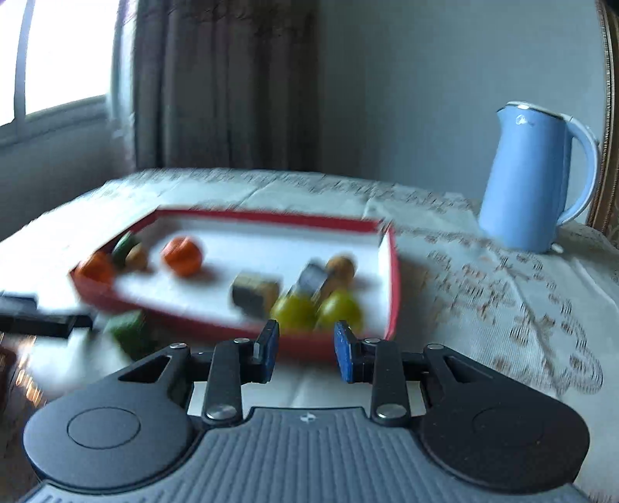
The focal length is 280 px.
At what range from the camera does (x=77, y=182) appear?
732 mm

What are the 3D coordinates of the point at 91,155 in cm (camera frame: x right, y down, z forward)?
(-74.0, -35.0, 74.2)

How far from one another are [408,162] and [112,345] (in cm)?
115.1

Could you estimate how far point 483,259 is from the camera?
0.33m

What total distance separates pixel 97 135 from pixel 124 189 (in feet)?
1.34

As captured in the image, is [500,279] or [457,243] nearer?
[500,279]

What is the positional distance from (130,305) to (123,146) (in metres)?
0.81

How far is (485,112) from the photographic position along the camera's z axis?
0.81m

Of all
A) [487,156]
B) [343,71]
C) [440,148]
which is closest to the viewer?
[487,156]

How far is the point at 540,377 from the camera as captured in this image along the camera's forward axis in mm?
164

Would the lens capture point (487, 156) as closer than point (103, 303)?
No

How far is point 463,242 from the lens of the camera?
0.37m

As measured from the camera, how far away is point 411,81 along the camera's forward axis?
933mm

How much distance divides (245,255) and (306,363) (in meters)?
0.16

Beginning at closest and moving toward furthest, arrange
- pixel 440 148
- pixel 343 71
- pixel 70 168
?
pixel 70 168, pixel 440 148, pixel 343 71

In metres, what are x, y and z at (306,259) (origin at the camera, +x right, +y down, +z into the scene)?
(-0.001, 0.002, 0.316)

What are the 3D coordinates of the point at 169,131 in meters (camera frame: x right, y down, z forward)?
(-0.428, -0.393, 0.768)

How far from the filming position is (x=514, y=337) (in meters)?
0.21

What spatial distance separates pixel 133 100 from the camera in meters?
0.66

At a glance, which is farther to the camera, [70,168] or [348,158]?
[348,158]

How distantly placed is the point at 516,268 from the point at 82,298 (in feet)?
1.70

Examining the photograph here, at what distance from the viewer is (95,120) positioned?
71.2 cm

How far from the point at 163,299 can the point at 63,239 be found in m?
0.30
